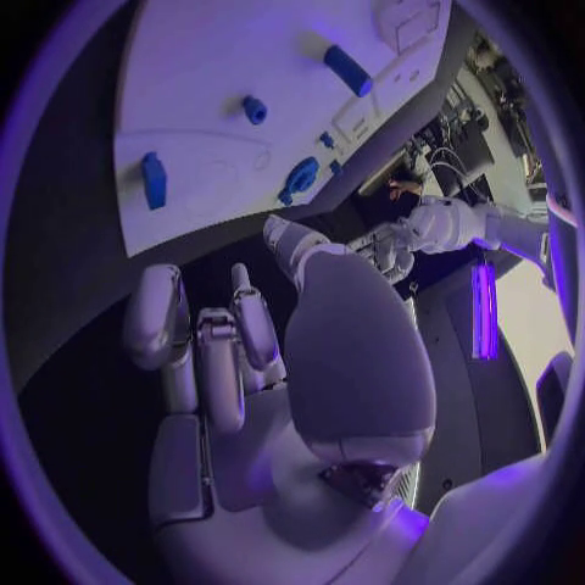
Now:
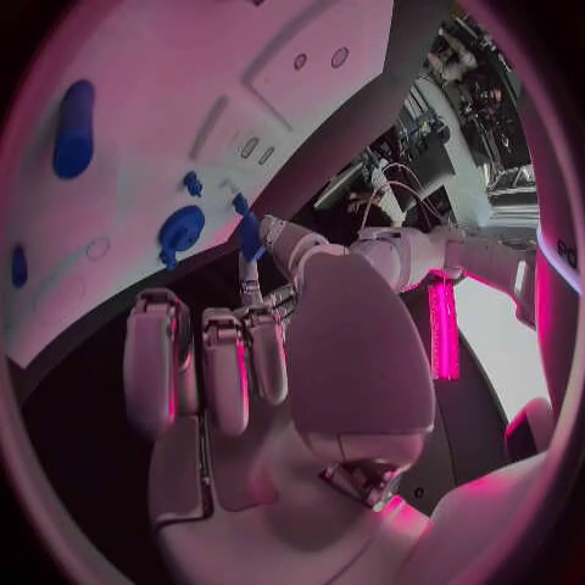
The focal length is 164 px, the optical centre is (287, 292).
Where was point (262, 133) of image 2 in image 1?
[366, 116]
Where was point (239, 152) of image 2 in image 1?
[353, 127]
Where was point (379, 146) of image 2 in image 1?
[424, 133]
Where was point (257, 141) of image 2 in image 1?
[363, 121]
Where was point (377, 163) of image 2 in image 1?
[420, 150]
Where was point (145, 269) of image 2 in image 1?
[265, 203]
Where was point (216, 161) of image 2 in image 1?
[342, 129]
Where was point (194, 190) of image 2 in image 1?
[330, 145]
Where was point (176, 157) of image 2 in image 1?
[326, 118]
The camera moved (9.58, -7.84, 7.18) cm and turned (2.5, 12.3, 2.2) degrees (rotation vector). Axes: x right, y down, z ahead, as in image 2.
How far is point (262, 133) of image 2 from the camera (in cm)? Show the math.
Same point in image 1: (366, 116)
Lens distortion: too large to triangulate
Depth ≈ 13.9 cm
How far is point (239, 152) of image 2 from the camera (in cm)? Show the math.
Same point in image 1: (353, 127)
Lens distortion: too large to triangulate
Depth ≈ 14.0 cm
